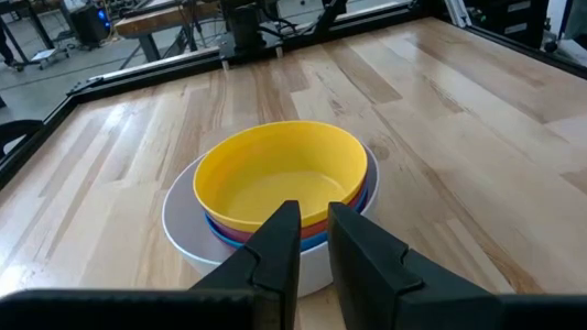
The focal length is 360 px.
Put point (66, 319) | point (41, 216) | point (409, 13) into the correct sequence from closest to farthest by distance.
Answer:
point (66, 319) → point (41, 216) → point (409, 13)

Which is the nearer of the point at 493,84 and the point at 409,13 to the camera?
the point at 493,84

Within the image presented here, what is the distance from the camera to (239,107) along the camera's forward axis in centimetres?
55.8

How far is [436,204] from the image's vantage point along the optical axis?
0.313 metres

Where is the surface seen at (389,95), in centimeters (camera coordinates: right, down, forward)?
(13.4, -9.8, 50.3)

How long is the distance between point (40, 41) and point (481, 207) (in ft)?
15.677

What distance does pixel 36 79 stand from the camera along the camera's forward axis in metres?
3.325

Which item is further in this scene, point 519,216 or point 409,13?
point 409,13

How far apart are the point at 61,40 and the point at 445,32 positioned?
13.760 ft

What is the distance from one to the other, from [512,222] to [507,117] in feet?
0.568

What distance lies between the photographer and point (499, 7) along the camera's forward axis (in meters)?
0.781

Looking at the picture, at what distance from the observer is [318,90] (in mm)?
557

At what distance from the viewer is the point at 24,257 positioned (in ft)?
1.132

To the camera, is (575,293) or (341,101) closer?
(575,293)

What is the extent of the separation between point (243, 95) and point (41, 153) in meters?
0.337

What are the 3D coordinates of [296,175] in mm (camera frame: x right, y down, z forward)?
(3, 9, 307)

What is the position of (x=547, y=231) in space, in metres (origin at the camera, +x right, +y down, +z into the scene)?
(0.190, 0.050, 0.271)

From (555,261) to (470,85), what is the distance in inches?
11.75

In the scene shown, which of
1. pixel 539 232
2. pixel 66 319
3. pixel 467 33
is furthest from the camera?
pixel 467 33

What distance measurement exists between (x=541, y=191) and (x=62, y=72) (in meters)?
4.043

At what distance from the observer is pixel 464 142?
15.00 inches

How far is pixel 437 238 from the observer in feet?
0.930

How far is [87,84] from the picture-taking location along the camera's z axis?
2.460 ft
